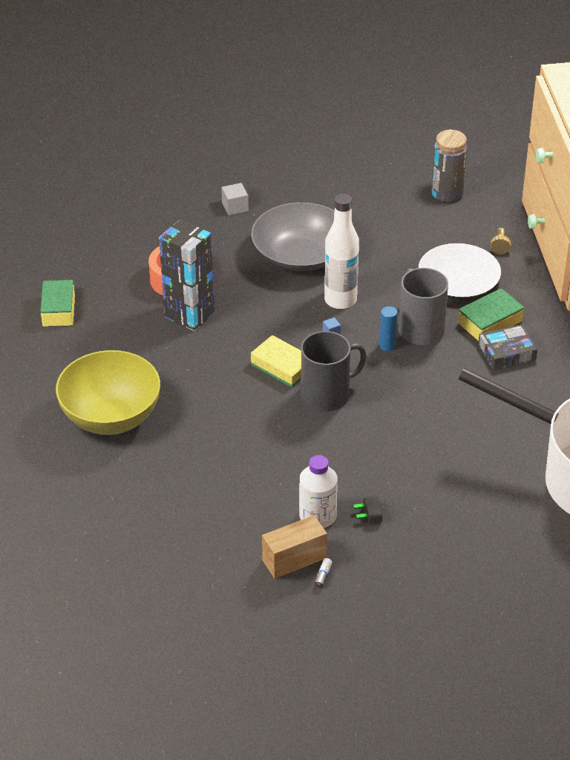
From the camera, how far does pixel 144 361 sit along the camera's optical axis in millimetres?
2997

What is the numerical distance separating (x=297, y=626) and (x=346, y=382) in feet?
1.623

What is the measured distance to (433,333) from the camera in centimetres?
311.1

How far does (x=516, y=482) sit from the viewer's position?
2.883 meters

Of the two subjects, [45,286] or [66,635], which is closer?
[66,635]

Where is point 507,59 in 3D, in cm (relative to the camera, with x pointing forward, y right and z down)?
(378.4, 48.3, -69.7)

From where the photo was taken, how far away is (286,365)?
3045 mm

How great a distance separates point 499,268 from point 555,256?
0.109 m

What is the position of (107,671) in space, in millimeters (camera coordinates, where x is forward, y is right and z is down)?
(2609, -265, 436)

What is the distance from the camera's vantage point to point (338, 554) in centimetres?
277.3

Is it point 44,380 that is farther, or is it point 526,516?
point 44,380

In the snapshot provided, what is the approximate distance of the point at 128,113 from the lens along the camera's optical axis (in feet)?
11.947

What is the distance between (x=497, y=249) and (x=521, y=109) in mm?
482

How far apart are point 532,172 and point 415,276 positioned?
1.205ft

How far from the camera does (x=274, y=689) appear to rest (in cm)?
258.5

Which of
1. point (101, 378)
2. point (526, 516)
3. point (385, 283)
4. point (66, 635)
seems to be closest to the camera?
point (66, 635)

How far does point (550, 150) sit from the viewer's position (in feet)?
10.365

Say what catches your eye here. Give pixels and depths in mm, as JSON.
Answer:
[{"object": "sponge", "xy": [490, 313], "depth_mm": 3132}, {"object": "plate", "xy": [464, 268], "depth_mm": 3272}]
